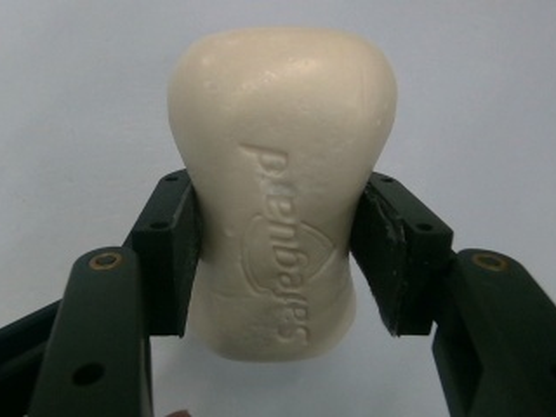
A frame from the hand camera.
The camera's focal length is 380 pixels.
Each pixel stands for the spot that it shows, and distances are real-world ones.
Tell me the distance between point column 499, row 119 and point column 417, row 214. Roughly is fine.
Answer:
Approx. 14 cm.
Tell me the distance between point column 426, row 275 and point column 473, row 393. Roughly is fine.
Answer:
Approx. 2 cm.
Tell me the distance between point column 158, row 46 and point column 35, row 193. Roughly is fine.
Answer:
Approx. 8 cm.
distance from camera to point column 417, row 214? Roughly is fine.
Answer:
Approx. 8 cm.
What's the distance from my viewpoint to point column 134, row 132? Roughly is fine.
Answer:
Approx. 16 cm.
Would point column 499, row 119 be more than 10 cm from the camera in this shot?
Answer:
Yes.
